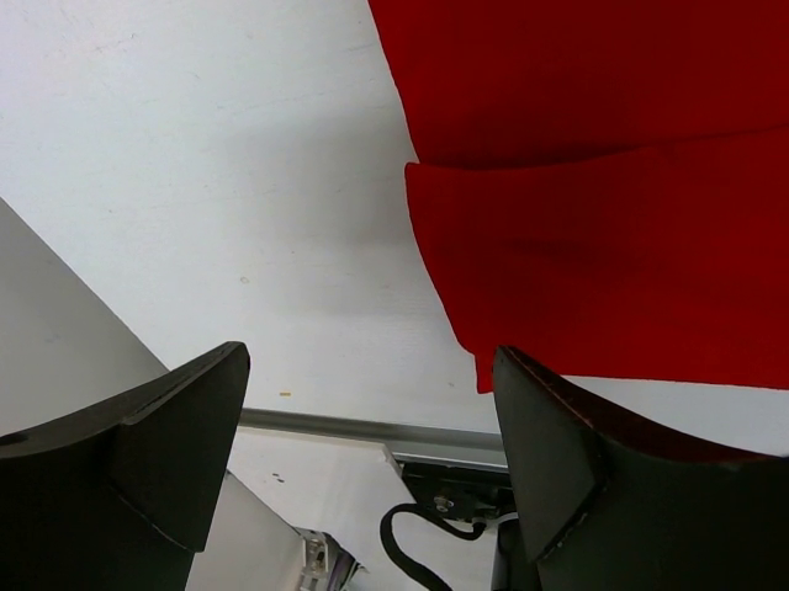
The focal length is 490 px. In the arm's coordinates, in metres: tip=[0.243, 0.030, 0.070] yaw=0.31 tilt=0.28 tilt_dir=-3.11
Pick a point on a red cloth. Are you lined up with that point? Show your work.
Red cloth: at (617, 185)
Where the gripper would land: (411, 240)
Gap right in the picture: about 0.064 m
Gap up in the picture: about 0.036 m
Picture right, in the arm's axes = (cos(yaw), sin(yaw)) = (cos(0.31), sin(0.31)) = (0.952, 0.305)
Picture up, in the arm's axes = (-sin(yaw), cos(yaw)) = (-0.305, 0.952)
Move = gap right * picture right + gap up * picture up = 0.064 * (0.952, 0.305) + 0.036 * (-0.305, 0.952) = (0.050, 0.054) m
New position = tip + move = (0.243, 0.030) + (0.050, 0.054) = (0.293, 0.084) m
Distance to move = sqrt(0.050^2 + 0.054^2) = 0.074 m
Lined up (within 0.02 m)? 0.074 >= 0.02, so no
